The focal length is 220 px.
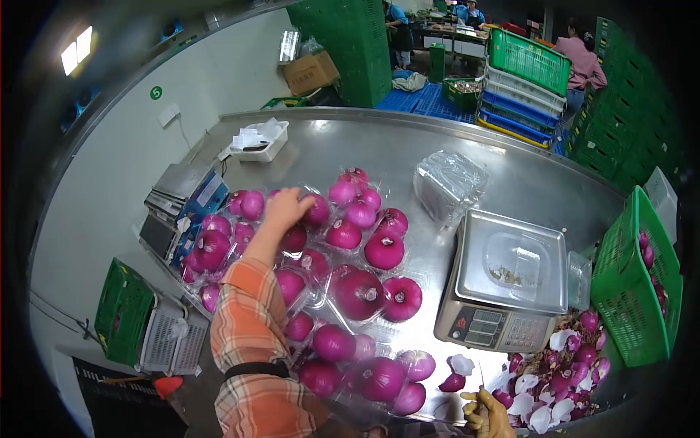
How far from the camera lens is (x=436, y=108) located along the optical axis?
2120 millimetres

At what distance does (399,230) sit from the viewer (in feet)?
1.925

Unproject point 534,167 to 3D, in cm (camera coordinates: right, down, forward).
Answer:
(78.7, -24.1, 72.1)

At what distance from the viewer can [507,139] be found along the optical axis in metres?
0.797

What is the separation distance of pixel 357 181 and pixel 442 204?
27.1 centimetres

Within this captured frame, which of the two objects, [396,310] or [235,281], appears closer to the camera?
[235,281]

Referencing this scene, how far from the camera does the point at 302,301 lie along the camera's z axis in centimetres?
43.9

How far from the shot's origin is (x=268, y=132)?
1.026 meters

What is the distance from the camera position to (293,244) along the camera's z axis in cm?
49.1

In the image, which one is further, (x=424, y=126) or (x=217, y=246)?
(x=424, y=126)

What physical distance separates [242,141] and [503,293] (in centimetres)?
124.7

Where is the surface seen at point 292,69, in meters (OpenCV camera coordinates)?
(-0.600, -1.480, 1.735)

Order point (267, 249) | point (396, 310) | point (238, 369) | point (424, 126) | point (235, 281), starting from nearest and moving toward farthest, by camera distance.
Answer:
point (238, 369)
point (235, 281)
point (267, 249)
point (396, 310)
point (424, 126)

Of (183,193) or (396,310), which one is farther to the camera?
(183,193)

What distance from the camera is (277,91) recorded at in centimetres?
184.4

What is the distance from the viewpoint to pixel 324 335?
0.403 meters

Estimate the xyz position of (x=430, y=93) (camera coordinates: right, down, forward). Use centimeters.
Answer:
(91.6, -156.5, 228.5)

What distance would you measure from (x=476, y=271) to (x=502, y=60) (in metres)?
1.282

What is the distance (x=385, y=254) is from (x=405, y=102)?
7.546 feet

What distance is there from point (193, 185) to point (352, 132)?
75.8 centimetres

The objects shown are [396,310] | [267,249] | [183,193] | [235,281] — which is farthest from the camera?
[183,193]

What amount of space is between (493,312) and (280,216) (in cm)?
52.0

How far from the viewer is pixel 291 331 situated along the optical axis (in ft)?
1.392
